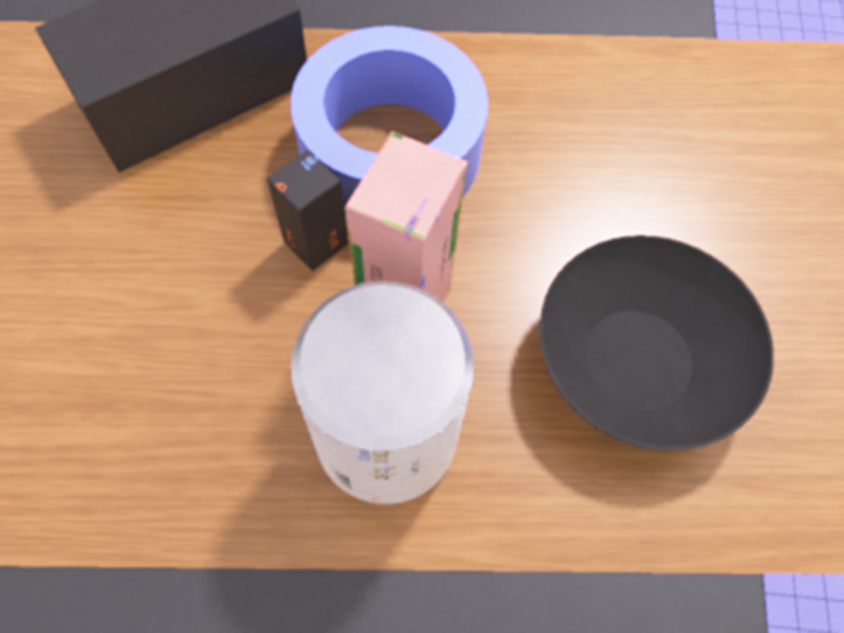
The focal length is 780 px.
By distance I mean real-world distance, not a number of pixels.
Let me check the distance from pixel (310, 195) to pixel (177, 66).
Around 120mm
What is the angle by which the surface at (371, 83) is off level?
Around 90 degrees
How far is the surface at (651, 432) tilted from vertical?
Around 46 degrees
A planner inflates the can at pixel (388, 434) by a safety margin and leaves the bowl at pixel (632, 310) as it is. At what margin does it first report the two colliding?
Around 48mm
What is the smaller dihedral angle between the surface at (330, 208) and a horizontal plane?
Around 90 degrees
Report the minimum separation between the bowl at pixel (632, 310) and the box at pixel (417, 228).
Around 52mm
